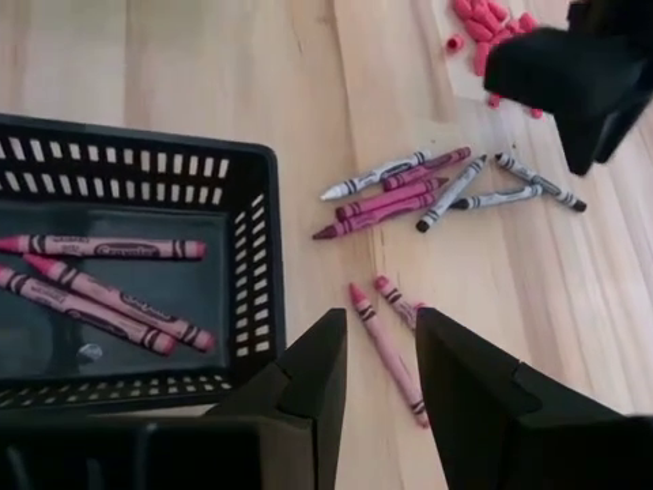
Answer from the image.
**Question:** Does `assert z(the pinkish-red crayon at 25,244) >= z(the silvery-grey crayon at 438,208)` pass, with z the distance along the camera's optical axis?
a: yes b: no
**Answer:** b: no

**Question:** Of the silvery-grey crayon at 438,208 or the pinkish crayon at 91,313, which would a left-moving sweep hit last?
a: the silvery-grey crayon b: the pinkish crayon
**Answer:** b: the pinkish crayon

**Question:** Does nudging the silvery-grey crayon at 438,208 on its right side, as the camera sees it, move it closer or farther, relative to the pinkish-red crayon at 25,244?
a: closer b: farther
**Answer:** a: closer

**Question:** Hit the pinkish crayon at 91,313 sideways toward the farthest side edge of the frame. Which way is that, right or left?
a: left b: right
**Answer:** b: right

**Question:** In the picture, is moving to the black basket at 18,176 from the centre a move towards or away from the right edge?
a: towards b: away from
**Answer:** b: away from

